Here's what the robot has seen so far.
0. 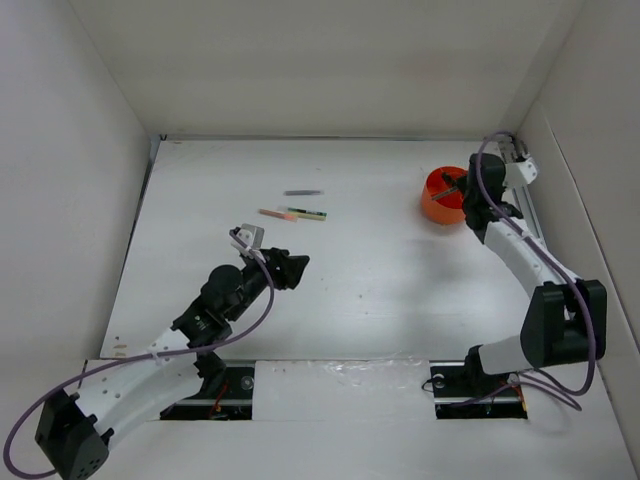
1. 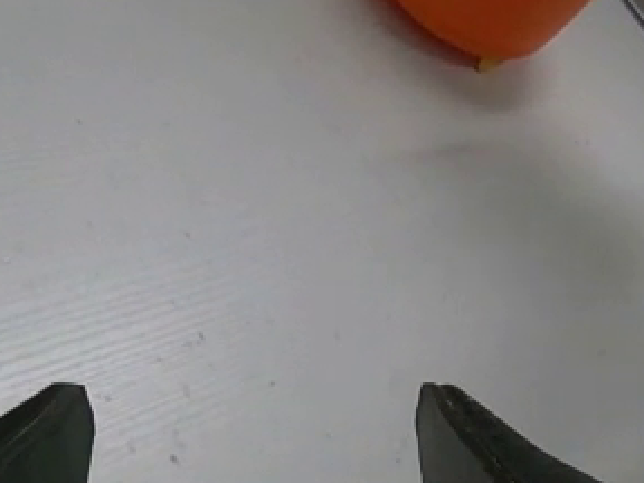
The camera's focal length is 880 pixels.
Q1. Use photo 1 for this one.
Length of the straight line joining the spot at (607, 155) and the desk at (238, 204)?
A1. approximately 0.30 m

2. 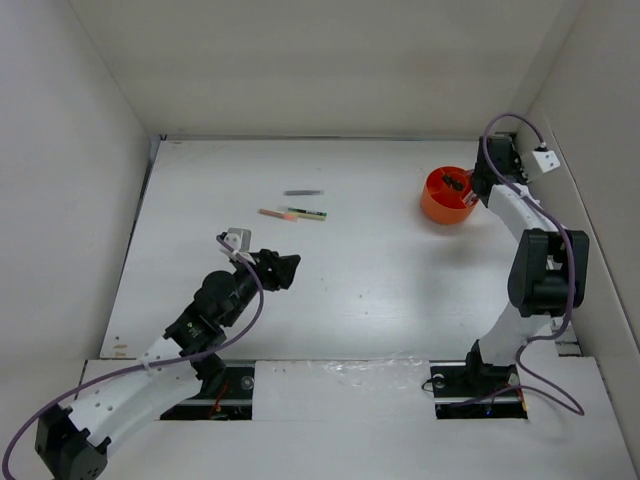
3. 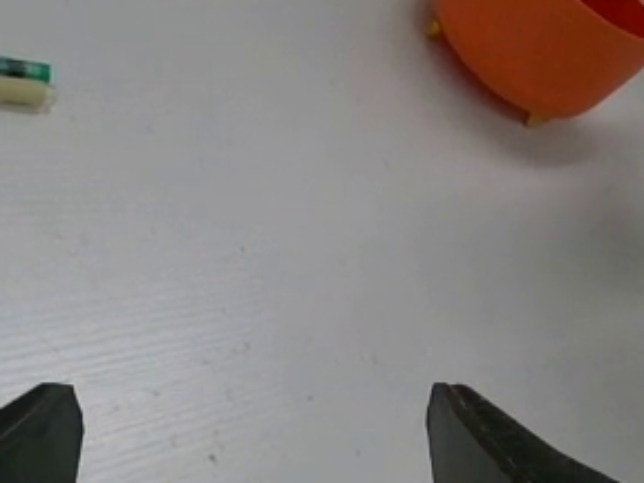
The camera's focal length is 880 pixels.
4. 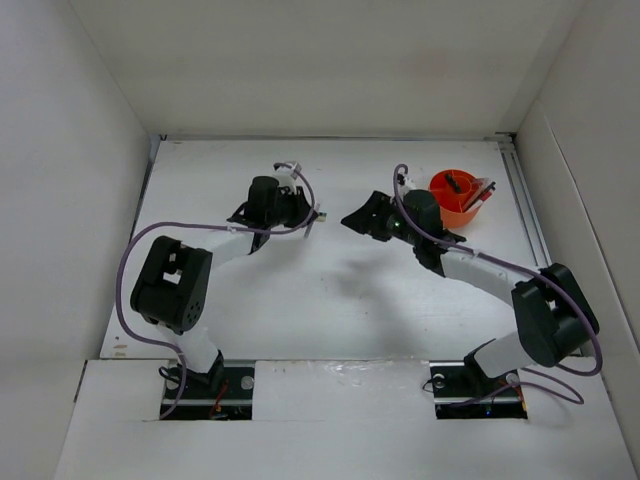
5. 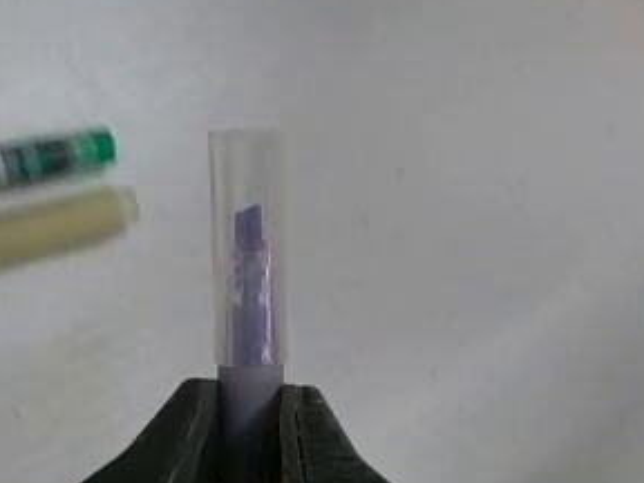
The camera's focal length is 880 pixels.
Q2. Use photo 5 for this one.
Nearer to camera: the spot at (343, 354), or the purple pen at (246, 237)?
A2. the purple pen at (246, 237)

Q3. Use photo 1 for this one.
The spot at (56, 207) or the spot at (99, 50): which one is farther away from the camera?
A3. the spot at (99, 50)

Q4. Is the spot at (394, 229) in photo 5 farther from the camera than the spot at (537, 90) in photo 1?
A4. no

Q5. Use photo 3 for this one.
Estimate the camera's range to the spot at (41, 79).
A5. approximately 0.39 m

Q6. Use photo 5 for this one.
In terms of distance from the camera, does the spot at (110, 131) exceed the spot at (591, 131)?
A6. no

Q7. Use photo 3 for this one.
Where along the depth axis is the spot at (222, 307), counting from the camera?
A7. approximately 0.39 m

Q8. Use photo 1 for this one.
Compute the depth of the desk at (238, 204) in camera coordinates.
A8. approximately 0.42 m

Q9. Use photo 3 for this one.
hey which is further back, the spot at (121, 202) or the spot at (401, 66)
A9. the spot at (401, 66)

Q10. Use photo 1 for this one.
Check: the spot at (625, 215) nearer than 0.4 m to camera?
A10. no

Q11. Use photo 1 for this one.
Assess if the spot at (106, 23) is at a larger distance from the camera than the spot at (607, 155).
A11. no

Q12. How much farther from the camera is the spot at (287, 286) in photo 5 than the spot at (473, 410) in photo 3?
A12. 0.12 m

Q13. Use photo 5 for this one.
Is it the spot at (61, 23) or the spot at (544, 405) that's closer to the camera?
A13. the spot at (61, 23)

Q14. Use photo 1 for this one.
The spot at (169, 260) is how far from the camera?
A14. approximately 0.38 m

